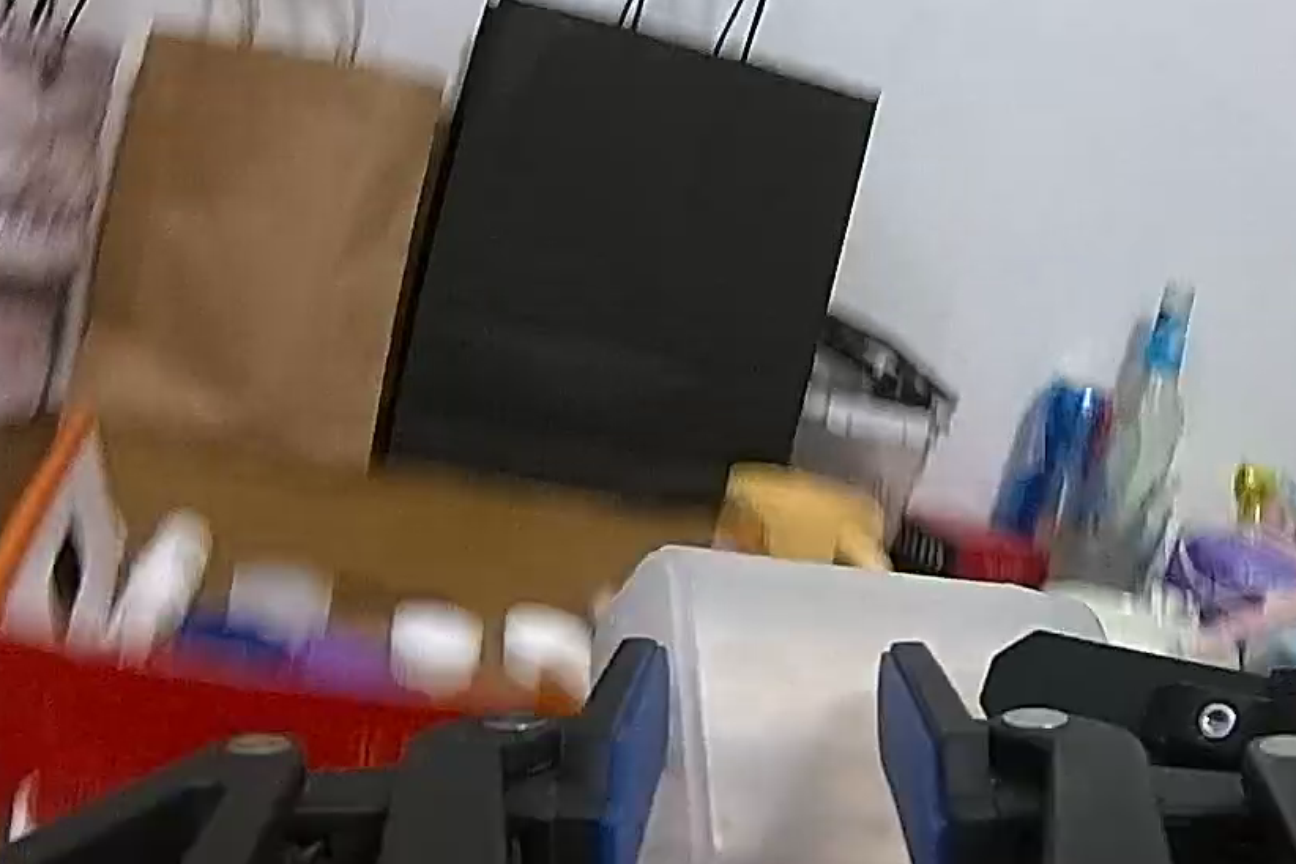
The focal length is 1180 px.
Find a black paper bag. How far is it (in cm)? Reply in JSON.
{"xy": [629, 260], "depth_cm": 71.8}
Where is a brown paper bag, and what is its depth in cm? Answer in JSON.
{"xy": [251, 260], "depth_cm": 67.9}
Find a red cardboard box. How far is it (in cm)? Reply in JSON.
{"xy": [188, 710], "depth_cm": 29.9}
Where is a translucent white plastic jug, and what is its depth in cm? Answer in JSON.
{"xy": [811, 718], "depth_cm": 15.9}
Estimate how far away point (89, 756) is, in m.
0.288
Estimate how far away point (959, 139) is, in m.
0.893
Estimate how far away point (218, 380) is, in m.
0.676
